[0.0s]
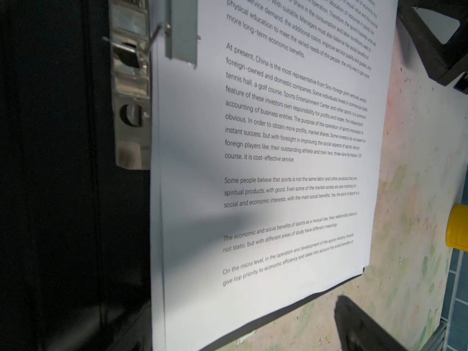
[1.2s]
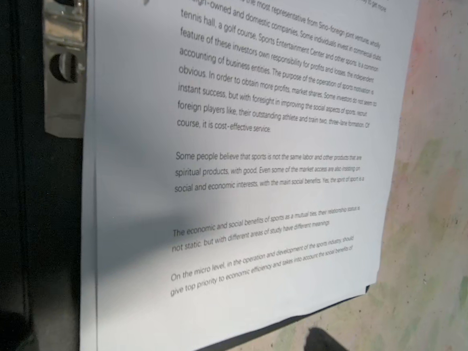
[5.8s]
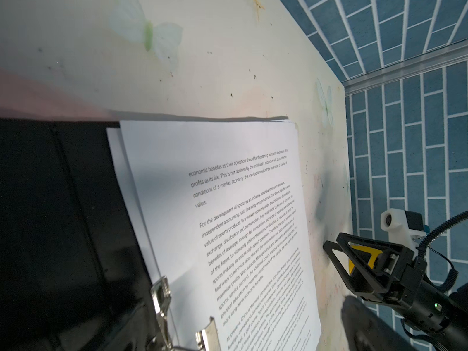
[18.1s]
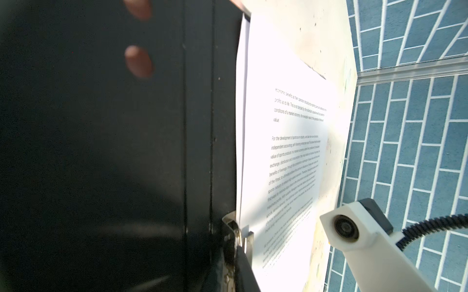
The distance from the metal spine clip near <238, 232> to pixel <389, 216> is 68.8 centimeters.
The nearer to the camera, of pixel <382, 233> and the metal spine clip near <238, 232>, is the metal spine clip near <238, 232>.
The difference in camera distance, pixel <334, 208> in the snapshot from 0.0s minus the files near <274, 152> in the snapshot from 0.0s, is 4.0 centimeters.
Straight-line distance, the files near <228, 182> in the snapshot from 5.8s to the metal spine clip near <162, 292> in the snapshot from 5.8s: 8.2 centimeters.
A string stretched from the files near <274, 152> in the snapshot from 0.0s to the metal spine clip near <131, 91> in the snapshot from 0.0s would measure 8.1 centimeters.
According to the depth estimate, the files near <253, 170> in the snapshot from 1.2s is 14.2 centimeters from the camera.
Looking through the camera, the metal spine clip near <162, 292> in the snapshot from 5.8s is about 10.6 centimeters away.
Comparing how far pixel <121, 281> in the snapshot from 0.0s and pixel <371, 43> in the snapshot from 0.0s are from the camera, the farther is pixel <371, 43> in the snapshot from 0.0s.
